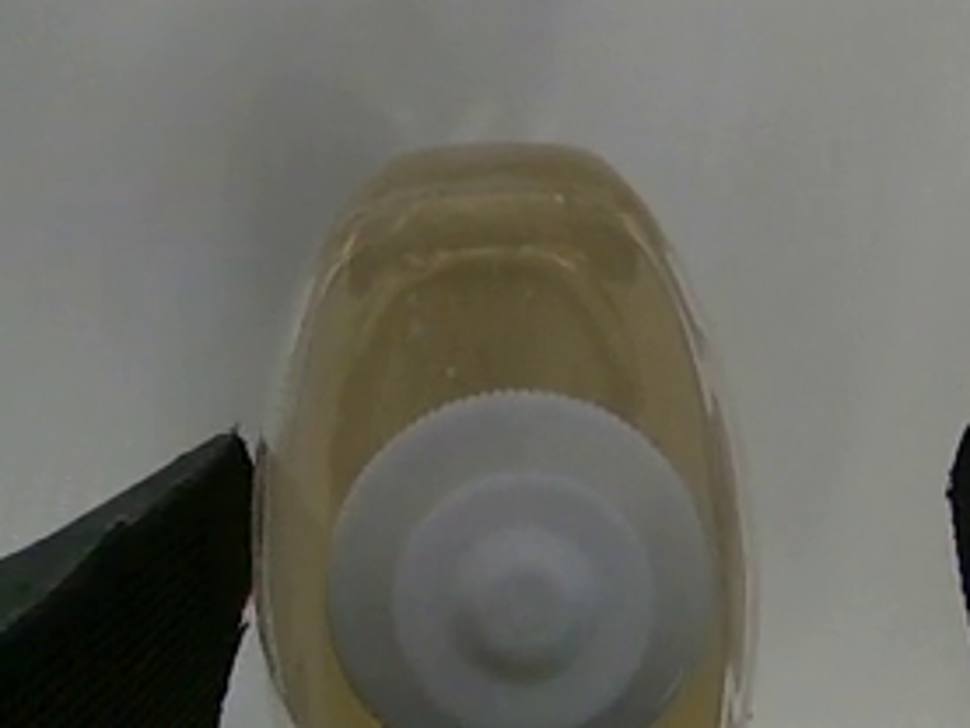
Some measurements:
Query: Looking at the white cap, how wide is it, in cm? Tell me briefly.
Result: About 2.9cm.
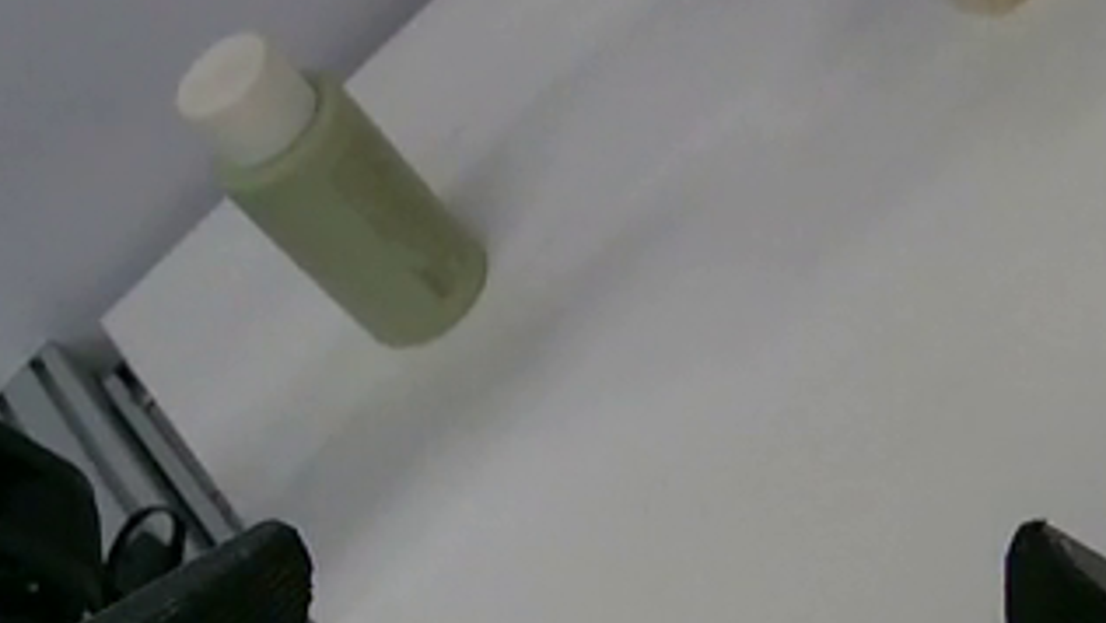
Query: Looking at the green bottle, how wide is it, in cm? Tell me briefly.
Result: About 6.6cm.
